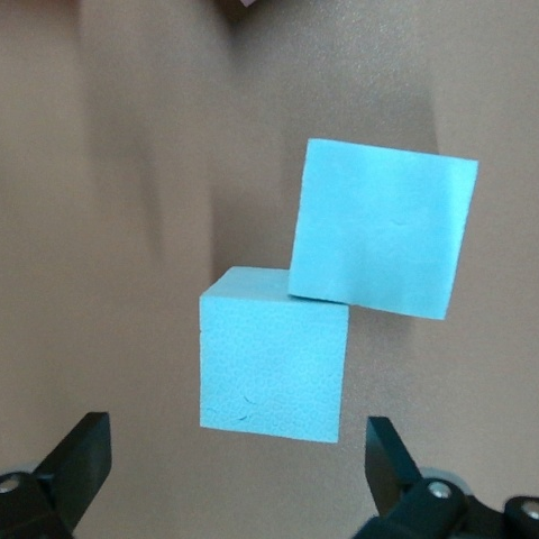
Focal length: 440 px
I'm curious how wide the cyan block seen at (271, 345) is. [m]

roughly 0.057m

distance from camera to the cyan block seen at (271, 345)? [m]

Estimated at 0.173m.

